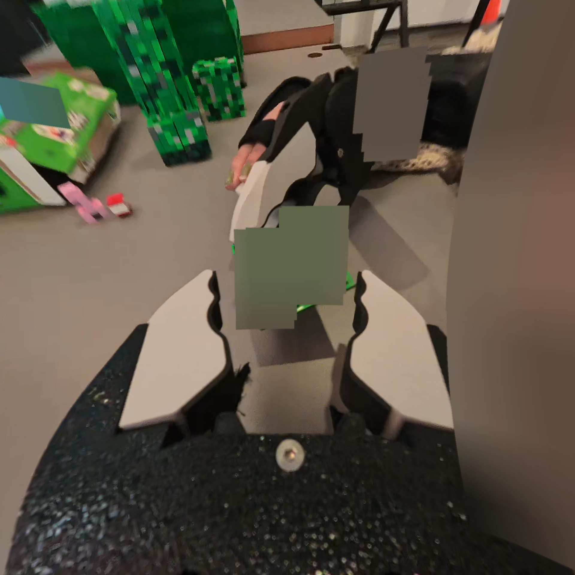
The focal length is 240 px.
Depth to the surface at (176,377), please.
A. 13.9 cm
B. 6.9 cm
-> B.
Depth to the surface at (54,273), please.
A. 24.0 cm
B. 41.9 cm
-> A.
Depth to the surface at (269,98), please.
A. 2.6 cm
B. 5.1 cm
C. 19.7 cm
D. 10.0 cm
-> C.
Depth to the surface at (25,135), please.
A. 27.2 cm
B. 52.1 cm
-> A.
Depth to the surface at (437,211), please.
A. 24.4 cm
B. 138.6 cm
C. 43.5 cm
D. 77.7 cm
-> A.
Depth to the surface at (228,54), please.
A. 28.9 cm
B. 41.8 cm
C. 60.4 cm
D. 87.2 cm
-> B.
